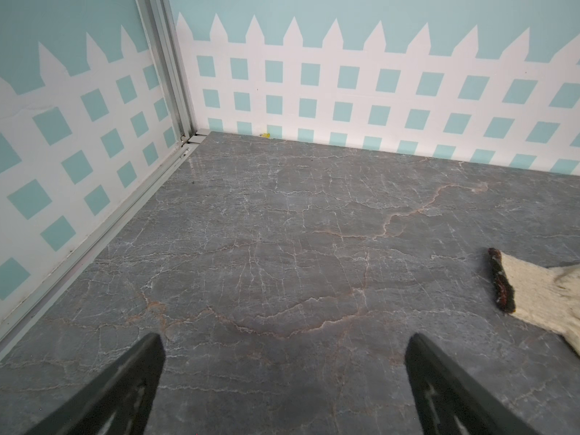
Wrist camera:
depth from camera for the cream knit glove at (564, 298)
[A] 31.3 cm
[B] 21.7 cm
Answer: [B] 21.7 cm
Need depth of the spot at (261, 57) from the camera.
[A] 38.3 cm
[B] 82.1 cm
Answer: [A] 38.3 cm
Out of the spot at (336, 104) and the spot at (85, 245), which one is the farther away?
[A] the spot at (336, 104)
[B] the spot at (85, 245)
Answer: [A] the spot at (336, 104)
